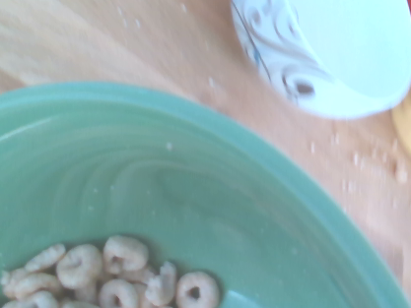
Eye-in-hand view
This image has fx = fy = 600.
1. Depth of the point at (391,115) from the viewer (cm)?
About 47.8 cm.
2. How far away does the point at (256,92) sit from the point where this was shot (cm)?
About 38.5 cm.
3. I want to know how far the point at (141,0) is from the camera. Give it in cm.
About 34.0 cm.
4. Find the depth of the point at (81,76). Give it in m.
About 0.304 m.
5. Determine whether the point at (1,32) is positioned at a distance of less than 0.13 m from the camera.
No.
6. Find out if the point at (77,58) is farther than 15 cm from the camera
Yes.
